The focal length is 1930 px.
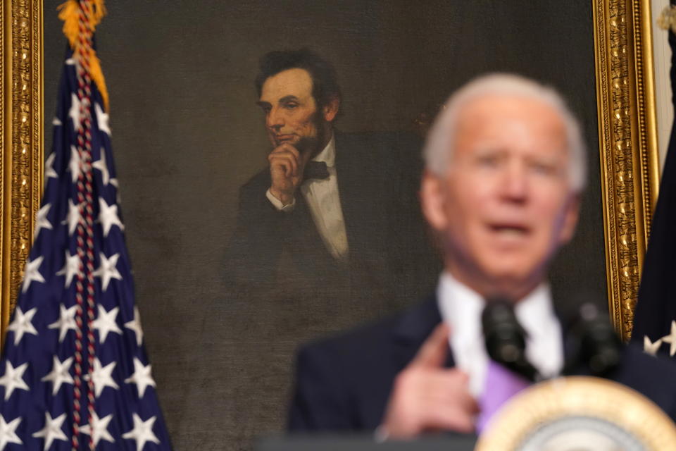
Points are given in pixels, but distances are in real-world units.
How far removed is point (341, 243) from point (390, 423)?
28.1 feet

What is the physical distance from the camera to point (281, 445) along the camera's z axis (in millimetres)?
3395

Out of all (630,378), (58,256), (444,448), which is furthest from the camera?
(58,256)

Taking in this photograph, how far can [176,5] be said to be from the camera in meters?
12.9

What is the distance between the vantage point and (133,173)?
41.1 feet

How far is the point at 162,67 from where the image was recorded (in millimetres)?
12797

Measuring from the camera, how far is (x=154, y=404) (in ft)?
35.7

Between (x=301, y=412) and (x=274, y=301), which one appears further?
(x=274, y=301)

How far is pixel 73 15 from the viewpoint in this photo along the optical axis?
11.1 m

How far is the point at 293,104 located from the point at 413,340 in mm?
8483

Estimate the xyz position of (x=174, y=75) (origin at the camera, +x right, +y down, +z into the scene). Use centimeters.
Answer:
(-108, -99, 1278)

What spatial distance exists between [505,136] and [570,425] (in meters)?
0.98

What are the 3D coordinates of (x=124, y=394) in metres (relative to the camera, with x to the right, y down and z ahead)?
(-1.20, 0.95, 10.83)

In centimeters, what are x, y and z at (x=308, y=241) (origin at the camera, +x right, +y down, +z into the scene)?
(-19, 10, 1233)

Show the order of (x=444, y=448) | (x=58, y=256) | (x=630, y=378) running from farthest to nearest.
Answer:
(x=58, y=256), (x=630, y=378), (x=444, y=448)

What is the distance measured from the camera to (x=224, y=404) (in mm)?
11953

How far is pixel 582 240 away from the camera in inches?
489

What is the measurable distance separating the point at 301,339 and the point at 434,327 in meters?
7.80

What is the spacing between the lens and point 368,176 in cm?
1248

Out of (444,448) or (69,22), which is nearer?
(444,448)

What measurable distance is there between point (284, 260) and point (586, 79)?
7.77 ft

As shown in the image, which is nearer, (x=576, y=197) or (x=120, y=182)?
(x=576, y=197)

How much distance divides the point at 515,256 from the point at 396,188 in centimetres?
833
